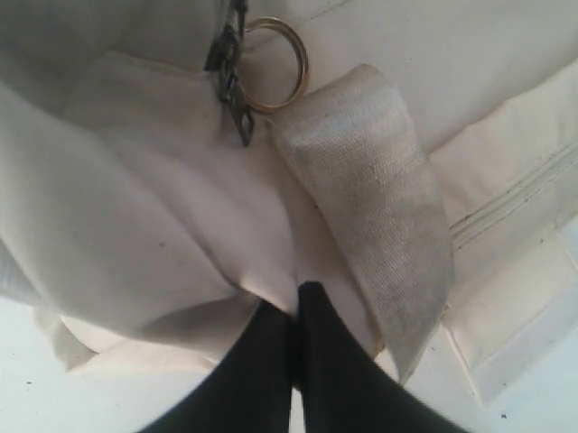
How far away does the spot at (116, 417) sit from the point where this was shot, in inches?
8.6 inches
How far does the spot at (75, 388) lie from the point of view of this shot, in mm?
218 millimeters
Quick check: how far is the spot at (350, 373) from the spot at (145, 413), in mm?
186 millimeters
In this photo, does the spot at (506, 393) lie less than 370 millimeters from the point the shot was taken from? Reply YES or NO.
YES
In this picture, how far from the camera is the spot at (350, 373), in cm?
7.5 centimeters
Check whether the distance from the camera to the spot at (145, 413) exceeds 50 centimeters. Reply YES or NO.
NO
